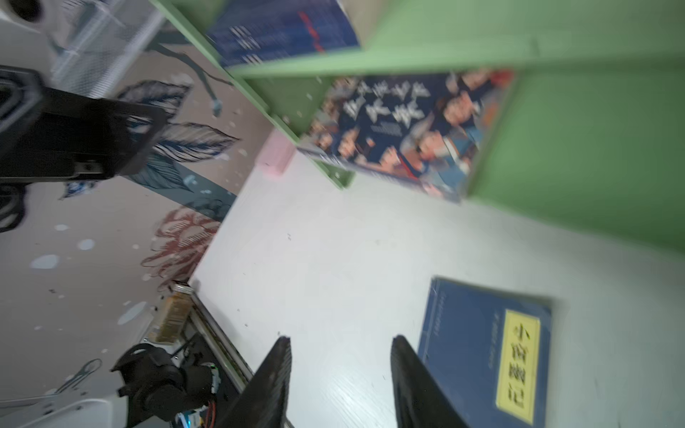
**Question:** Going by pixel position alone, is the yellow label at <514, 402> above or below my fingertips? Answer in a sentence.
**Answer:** In the 2D image, the yellow label at <514, 402> is below the fingertips.

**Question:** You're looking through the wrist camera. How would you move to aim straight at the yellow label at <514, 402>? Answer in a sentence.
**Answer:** You'd go 0.178 m to the right and 0.185 m down.

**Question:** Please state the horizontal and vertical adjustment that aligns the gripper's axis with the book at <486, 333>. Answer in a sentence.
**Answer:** Aligning the claw with the book at <486, 333> in the end effector's frame takes 0.169 m to the right and 0.156 m down.

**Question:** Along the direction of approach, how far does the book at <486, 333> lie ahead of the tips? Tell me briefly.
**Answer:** Roughly 0.124 m ahead of the tips.

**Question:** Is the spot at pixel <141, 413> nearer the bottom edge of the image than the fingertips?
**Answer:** Yes.

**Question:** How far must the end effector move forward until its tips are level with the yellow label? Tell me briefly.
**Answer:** Estimated 0.073 m.

